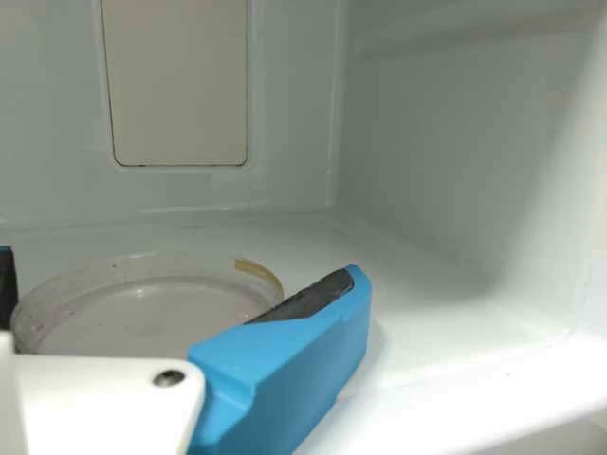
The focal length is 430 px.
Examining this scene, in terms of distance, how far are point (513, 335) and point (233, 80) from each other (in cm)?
24.7

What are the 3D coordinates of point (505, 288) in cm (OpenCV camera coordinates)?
(10.0, 3.1, 21.3)

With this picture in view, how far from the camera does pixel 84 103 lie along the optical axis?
298 millimetres

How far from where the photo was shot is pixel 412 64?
27.8 cm

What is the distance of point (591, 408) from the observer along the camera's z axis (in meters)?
0.137

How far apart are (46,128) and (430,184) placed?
26.2cm

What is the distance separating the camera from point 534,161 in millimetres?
197

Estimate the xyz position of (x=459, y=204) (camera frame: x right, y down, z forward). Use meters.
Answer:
(0.089, -0.013, 0.243)

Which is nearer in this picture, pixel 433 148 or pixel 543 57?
pixel 543 57

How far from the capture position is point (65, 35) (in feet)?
0.925

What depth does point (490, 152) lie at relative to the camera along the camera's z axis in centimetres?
22.1

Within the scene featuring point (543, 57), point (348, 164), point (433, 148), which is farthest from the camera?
point (348, 164)

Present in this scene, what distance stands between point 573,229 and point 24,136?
33.3cm

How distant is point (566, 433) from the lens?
0.136 metres

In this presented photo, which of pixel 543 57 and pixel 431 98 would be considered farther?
pixel 431 98

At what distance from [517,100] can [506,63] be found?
0.065 feet

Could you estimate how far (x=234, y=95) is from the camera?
1.045ft

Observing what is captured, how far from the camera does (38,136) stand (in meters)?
0.298

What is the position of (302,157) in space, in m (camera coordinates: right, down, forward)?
(-0.001, -0.057, 0.350)

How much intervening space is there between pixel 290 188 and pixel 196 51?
123 millimetres

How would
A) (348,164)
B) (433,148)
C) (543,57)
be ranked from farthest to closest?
(348,164)
(433,148)
(543,57)

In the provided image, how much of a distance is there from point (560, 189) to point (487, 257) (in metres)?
0.053

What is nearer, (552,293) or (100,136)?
(552,293)
